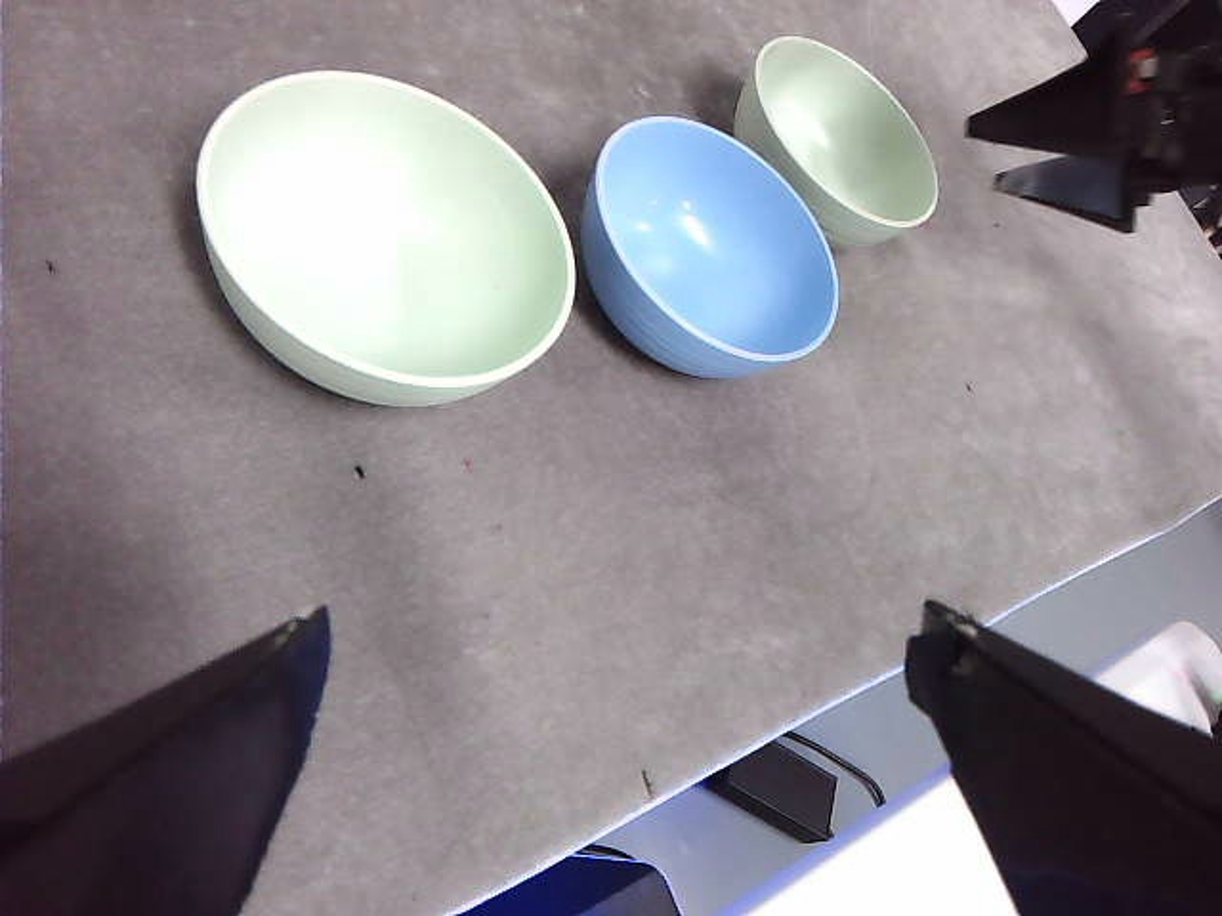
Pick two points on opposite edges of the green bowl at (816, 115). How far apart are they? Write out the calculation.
Physical size ~ 13.5 cm
Edge pixels: (759, 53), (913, 226)
Apparent size = sqrt((913 - 759)**2 + (226 - 53)**2) = 232 px
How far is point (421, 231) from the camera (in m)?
0.375
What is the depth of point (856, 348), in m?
0.520
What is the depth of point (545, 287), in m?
0.355
